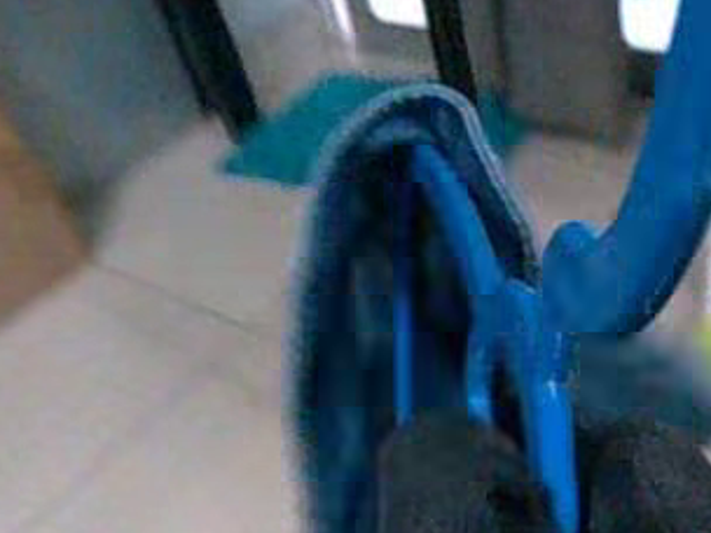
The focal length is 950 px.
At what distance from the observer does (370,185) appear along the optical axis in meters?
0.17

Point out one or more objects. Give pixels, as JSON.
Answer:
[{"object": "blue hanger", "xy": [658, 181]}]

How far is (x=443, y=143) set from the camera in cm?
15.6

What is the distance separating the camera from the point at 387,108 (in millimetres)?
163

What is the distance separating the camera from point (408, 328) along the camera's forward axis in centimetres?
17.8

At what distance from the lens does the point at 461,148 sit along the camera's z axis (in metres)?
0.16

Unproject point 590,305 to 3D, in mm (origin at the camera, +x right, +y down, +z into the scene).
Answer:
(18, 3, 69)

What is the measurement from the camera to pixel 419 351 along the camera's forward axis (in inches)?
6.97

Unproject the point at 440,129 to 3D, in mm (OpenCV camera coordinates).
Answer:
(14, -22, 157)

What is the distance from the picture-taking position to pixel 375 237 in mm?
175

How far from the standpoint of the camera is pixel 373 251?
0.18 metres
